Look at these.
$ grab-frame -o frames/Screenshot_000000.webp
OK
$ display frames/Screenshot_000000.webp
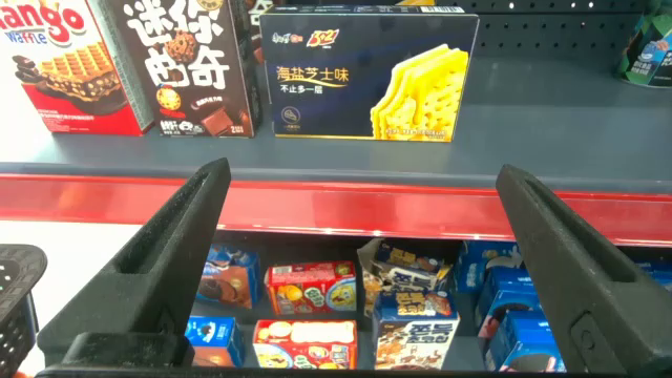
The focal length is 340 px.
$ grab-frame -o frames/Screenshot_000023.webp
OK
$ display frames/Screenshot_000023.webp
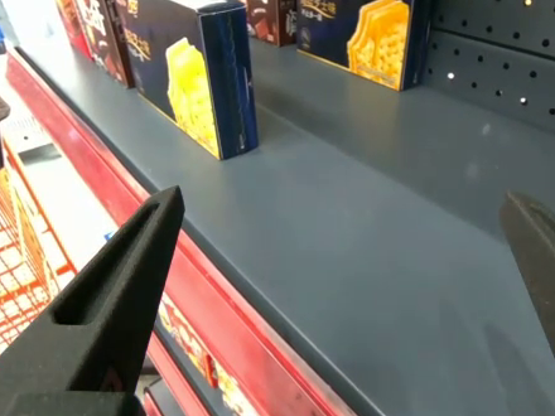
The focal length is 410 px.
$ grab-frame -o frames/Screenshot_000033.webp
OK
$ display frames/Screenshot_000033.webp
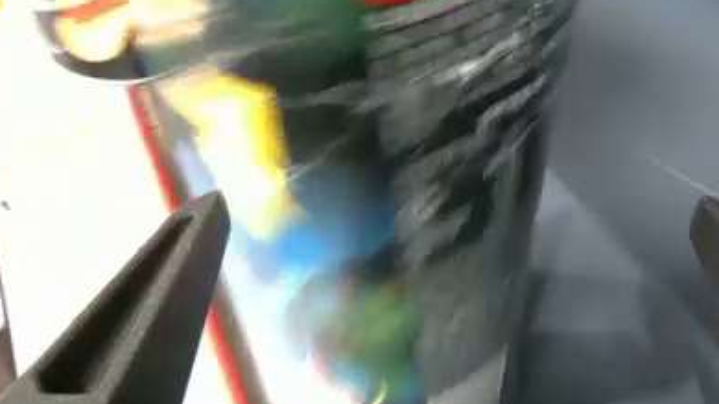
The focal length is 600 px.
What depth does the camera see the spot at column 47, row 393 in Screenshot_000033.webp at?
7.7 cm

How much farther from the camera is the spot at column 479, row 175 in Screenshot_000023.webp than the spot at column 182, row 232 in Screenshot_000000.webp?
20.6 cm

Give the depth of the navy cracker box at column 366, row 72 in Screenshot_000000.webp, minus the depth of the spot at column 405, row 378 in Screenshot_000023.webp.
8.9 cm

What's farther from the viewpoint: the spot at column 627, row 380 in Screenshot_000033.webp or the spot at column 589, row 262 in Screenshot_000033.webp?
The spot at column 589, row 262 in Screenshot_000033.webp

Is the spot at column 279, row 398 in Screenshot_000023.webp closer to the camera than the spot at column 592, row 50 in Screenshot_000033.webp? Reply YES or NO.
YES

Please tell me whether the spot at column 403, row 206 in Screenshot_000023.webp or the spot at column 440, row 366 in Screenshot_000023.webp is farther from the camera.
The spot at column 403, row 206 in Screenshot_000023.webp

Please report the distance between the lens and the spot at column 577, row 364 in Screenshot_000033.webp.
19.1 cm

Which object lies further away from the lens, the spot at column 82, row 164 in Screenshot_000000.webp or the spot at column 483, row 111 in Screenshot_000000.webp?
The spot at column 483, row 111 in Screenshot_000000.webp

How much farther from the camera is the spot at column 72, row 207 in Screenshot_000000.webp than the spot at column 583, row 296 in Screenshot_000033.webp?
6.8 cm

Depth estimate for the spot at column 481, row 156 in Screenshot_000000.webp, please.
27.1 cm

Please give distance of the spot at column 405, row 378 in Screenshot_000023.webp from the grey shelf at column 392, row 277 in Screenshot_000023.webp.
6.0 cm

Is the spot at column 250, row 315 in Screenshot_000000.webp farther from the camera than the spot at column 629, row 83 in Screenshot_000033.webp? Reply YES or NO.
YES

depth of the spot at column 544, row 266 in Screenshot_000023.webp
9.5 cm

